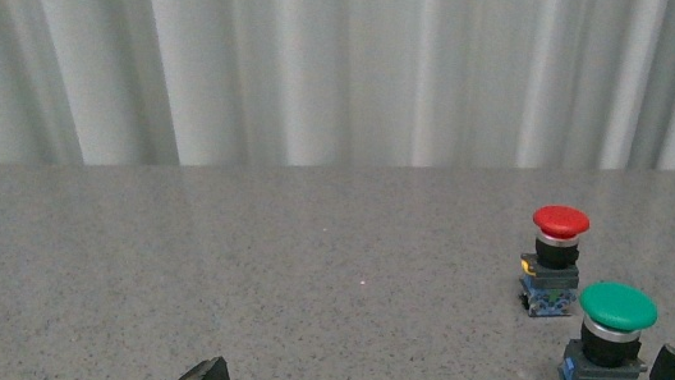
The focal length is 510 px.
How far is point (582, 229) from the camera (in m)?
0.340
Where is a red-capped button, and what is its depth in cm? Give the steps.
Location: (559, 221)
Endpoints: (535, 222), (588, 222)
Span in pixels = 588 − 535 = 53 px
Real span ≈ 3.6 cm
Depth = focal length × real span ÷ span in pixels = 510 × 3.6 ÷ 53 = 34.6 cm
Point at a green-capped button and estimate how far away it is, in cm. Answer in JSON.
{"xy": [619, 306], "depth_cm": 26.3}
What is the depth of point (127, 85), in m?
0.632
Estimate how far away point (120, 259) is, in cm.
44.3
